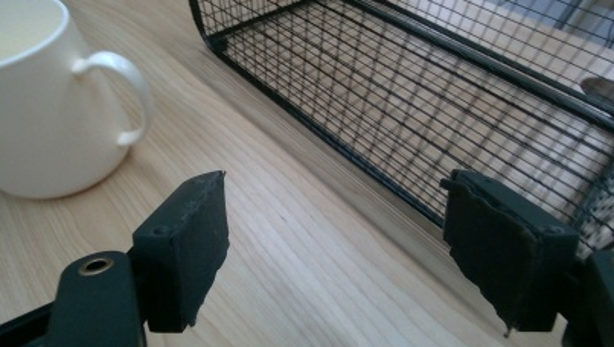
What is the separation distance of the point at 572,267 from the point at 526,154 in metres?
0.20

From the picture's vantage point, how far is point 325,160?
0.756ft

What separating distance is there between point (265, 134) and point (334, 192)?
6.9 centimetres

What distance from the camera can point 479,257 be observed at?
85mm

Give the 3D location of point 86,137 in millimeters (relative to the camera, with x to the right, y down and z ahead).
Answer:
(-125, -20, 186)

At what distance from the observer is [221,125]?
248 mm

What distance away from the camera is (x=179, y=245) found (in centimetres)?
6.8

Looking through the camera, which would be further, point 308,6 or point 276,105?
point 308,6

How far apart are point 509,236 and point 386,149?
16.5 centimetres

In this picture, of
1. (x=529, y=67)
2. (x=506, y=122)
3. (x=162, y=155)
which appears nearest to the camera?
(x=162, y=155)

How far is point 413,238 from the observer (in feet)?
0.64

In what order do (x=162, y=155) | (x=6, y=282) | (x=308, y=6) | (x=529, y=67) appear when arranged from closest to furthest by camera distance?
(x=6, y=282)
(x=162, y=155)
(x=529, y=67)
(x=308, y=6)

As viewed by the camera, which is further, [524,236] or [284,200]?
[284,200]

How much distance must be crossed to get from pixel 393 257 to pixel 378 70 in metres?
0.18

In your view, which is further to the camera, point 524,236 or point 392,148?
point 392,148

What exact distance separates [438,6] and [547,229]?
1.275 ft

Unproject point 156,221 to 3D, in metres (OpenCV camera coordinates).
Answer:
(-0.033, 0.010, 0.072)

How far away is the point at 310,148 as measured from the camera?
0.24 m

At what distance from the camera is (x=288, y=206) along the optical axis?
8.14 inches

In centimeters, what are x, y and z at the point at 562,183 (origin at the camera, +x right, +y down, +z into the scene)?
(16.1, 0.6, 20.6)

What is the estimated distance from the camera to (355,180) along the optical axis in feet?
0.72

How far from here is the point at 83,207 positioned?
0.20 meters

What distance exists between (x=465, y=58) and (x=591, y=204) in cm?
15.2
